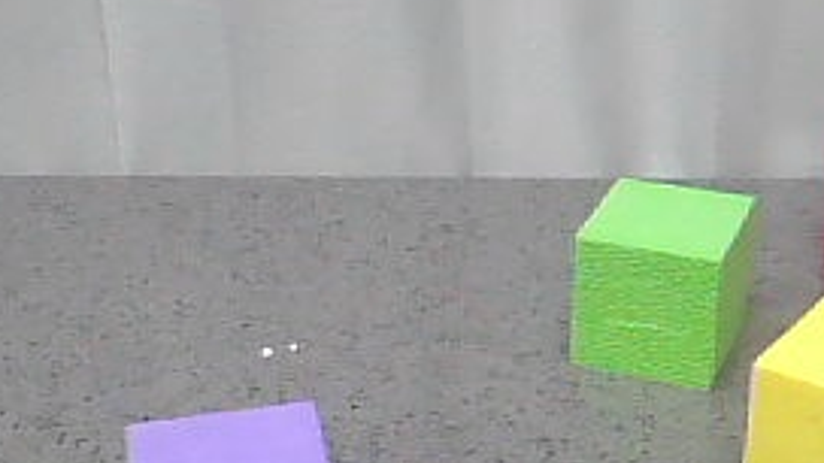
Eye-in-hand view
true width of the green cube:
0.071 meters.
the green cube depth:
0.581 meters.
